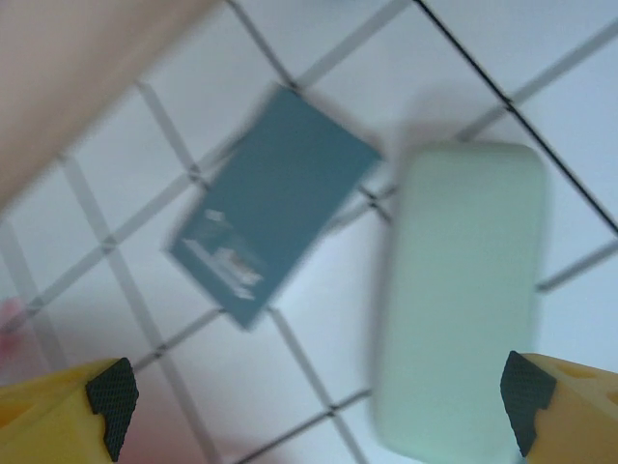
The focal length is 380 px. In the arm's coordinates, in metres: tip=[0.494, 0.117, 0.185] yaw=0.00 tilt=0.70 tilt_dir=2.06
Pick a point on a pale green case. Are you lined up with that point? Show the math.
Pale green case: pixel (463, 290)
Going straight down, the gripper lands at: (397, 328)
Error right in the image ≈ 0.034 m
Error up in the image ≈ 0.020 m
Image right, in the arm's axes = (cos(yaw), sin(yaw)) = (cos(0.00), sin(0.00)) = (1.000, 0.000)
Image up, in the arm's axes = (-sin(yaw), cos(yaw)) = (0.000, 1.000)
Move = error right × image right + error up × image up = 0.034 × (1.000, 0.000) + 0.020 × (0.000, 1.000) = (0.034, 0.020) m
New position = tip + move = (0.494, 0.117) + (0.034, 0.020) = (0.528, 0.137) m
Length of the move = √(0.034² + 0.020²) = 0.039 m
Lined up (within 0.02 m)? 0.039 ≥ 0.02, so no
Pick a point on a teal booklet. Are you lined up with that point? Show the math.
Teal booklet: pixel (271, 233)
Going straight down, the gripper lands at: (397, 328)
Error right in the image ≈ -0.084 m
Error up in the image ≈ 0.060 m
Image right, in the arm's axes = (cos(yaw), sin(yaw)) = (cos(0.00), sin(0.00)) = (1.000, 0.000)
Image up, in the arm's axes = (-sin(yaw), cos(yaw)) = (0.000, 1.000)
Move = error right × image right + error up × image up = -0.084 × (1.000, 0.000) + 0.060 × (0.000, 1.000) = (-0.084, 0.060) m
New position = tip + move = (0.494, 0.117) + (-0.084, 0.060) = (0.410, 0.177) m
Length of the move = √((-0.084)² + 0.060²) = 0.103 m
Lined up (within 0.02 m)? 0.103 ≥ 0.02, so no
